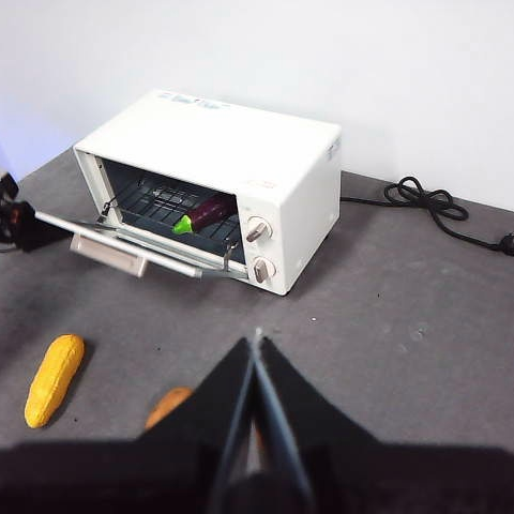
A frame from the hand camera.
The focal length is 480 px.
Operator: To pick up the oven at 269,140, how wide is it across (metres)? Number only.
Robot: 0.429
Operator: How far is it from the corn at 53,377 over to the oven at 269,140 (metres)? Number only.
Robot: 0.438
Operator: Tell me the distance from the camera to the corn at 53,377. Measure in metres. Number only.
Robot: 0.636
